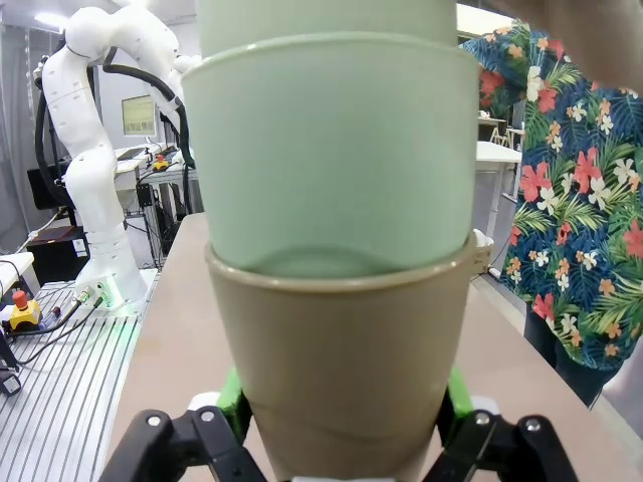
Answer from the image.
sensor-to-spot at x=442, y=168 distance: 7.0 cm
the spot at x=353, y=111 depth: 6.0 cm
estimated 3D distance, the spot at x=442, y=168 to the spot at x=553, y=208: 60.5 cm
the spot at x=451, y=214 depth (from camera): 7.6 cm
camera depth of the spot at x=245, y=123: 6.4 cm
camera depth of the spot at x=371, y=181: 6.6 cm
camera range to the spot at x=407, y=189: 6.8 cm
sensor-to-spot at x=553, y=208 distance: 53.7 cm
